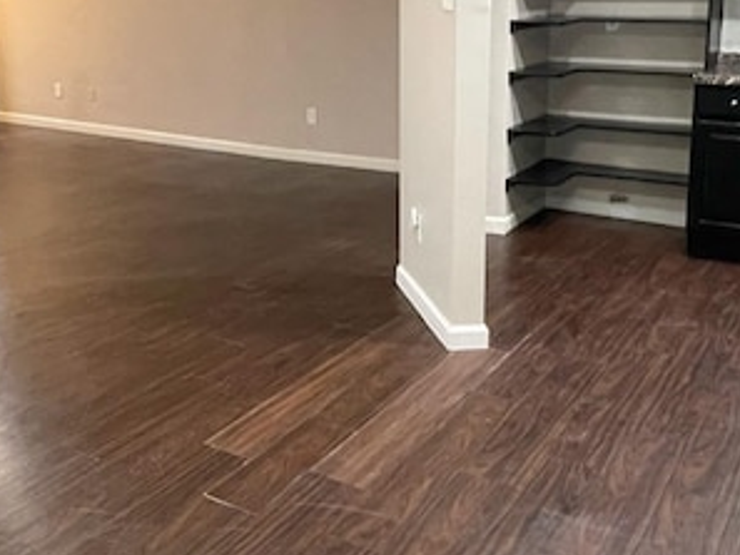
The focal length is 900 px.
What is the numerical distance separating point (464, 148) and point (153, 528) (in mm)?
1734

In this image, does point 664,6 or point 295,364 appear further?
point 664,6

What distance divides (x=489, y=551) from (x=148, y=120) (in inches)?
255

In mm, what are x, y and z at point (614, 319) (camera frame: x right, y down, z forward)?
(1039, 170, 3891)

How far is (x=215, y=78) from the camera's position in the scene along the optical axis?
295 inches

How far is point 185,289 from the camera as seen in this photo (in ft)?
14.0

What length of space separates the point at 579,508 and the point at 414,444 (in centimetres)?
55

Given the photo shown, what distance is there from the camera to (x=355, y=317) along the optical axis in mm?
3927

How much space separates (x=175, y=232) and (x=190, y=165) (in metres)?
1.99

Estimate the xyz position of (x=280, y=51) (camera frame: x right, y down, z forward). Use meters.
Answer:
(-0.72, -1.81, 7.02)

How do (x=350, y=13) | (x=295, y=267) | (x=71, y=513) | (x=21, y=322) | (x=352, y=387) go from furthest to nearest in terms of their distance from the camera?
(x=350, y=13)
(x=295, y=267)
(x=21, y=322)
(x=352, y=387)
(x=71, y=513)

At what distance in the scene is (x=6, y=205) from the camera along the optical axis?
584 cm

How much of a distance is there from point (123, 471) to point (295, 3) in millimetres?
4906

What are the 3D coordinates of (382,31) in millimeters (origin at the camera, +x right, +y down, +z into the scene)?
(93, -1827, 6485)

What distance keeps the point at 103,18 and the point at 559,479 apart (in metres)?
6.80

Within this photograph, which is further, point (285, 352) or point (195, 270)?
point (195, 270)

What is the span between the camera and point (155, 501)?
2578 millimetres

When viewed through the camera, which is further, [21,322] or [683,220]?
[683,220]

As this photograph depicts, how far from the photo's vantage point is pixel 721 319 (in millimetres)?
3887

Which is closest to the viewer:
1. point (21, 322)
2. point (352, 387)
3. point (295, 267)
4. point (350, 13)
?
point (352, 387)

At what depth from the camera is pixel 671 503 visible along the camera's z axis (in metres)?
2.58

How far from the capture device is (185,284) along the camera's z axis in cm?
432

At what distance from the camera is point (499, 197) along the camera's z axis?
5089 millimetres
